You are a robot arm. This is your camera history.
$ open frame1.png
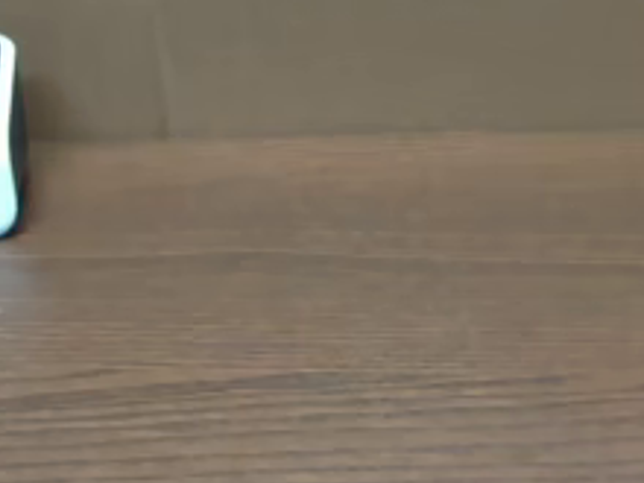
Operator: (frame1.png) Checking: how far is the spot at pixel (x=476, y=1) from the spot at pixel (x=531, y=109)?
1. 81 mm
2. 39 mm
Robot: 1. 81 mm
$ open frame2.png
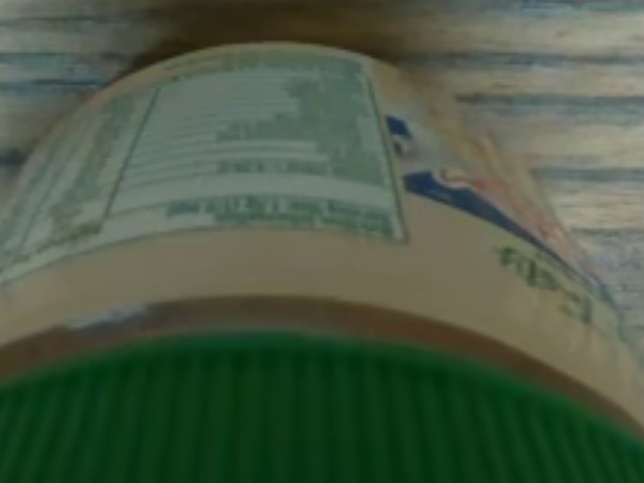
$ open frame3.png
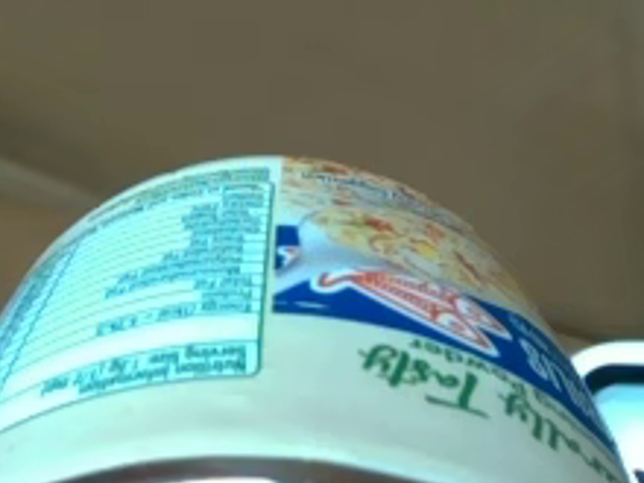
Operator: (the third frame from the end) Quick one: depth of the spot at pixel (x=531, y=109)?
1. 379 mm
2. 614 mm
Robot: 2. 614 mm
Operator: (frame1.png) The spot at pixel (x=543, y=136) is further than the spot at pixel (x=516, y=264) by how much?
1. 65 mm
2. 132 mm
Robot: 2. 132 mm
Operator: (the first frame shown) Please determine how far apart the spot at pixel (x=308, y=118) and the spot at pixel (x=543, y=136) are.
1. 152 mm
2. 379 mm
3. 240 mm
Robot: 1. 152 mm
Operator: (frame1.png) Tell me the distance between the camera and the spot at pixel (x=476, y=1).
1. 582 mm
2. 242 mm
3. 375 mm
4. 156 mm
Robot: 1. 582 mm
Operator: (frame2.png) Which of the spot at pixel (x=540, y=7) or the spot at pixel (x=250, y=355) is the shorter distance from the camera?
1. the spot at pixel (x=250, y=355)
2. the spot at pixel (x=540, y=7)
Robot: 1. the spot at pixel (x=250, y=355)
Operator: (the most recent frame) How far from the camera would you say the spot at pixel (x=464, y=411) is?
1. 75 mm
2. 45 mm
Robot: 1. 75 mm
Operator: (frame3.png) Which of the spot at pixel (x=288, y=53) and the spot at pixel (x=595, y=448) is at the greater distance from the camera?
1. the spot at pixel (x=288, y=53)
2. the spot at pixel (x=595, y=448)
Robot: 1. the spot at pixel (x=288, y=53)
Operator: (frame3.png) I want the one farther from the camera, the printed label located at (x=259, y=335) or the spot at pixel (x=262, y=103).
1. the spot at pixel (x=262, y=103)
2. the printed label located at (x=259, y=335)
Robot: 1. the spot at pixel (x=262, y=103)
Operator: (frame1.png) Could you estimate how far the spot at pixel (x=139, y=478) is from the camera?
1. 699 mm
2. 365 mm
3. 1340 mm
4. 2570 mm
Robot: 2. 365 mm
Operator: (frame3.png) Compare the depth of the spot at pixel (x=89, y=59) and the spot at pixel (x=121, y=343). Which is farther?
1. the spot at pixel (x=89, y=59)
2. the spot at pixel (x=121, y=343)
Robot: 1. the spot at pixel (x=89, y=59)
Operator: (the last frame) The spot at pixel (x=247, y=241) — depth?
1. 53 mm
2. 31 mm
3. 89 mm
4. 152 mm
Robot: 3. 89 mm
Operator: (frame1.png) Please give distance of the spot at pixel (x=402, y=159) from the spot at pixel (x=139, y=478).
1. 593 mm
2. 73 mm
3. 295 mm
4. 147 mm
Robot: 3. 295 mm
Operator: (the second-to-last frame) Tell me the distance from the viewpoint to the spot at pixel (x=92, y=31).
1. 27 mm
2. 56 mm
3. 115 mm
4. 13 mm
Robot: 3. 115 mm
